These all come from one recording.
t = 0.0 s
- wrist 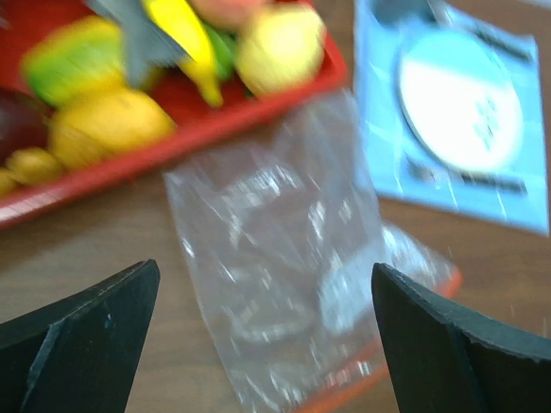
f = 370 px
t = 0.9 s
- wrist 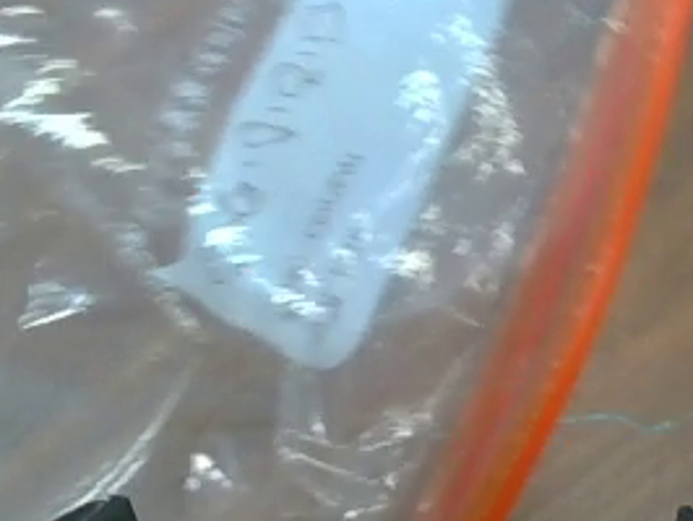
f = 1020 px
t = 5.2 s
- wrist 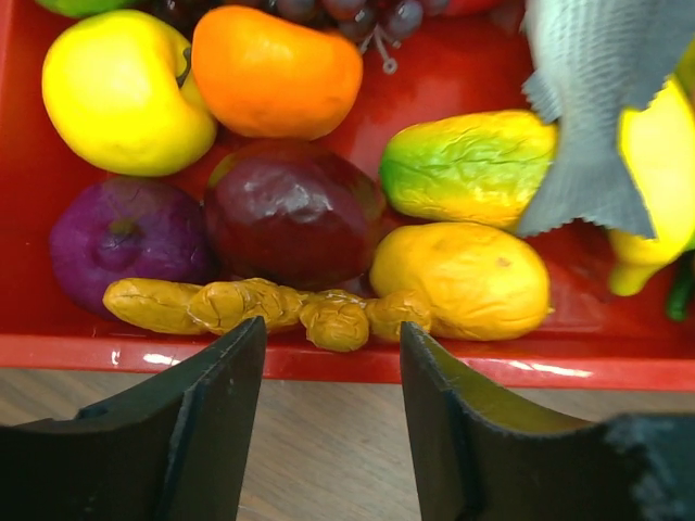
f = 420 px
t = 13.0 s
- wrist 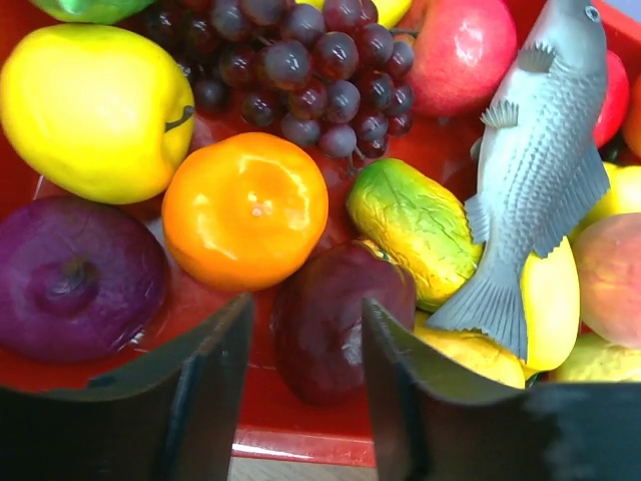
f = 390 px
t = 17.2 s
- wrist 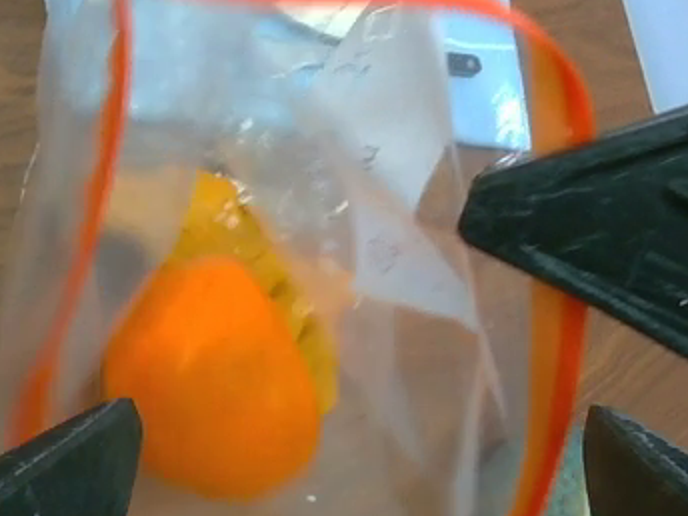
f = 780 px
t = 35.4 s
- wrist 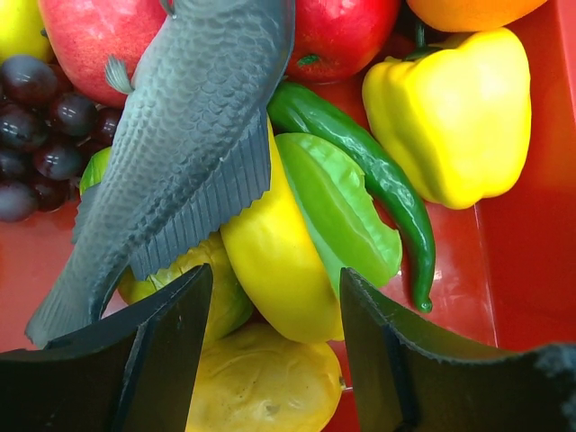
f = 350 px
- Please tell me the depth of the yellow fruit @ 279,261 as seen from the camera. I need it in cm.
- 13.8 cm
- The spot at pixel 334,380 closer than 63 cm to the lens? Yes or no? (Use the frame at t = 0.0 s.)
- Yes
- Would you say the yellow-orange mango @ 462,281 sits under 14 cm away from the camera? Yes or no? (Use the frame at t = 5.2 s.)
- No
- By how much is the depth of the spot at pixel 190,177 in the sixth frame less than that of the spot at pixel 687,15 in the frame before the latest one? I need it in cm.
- 54.8 cm
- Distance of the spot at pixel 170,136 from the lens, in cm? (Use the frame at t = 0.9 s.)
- 26.4 cm
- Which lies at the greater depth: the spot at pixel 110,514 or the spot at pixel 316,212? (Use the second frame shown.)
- The spot at pixel 316,212
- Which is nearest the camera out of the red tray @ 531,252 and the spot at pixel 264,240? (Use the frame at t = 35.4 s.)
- The spot at pixel 264,240
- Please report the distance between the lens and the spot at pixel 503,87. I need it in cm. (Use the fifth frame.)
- 52.0 cm
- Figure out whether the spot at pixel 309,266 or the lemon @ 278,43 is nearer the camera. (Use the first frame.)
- The lemon @ 278,43
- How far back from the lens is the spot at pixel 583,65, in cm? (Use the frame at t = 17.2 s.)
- 59.8 cm
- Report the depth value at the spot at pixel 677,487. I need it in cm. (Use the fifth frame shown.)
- 9.7 cm
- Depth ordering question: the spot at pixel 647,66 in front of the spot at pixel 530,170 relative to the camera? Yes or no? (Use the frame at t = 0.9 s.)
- Yes
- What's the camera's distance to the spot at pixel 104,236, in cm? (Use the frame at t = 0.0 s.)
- 32.4 cm
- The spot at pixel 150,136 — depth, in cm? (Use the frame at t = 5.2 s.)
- 19.5 cm
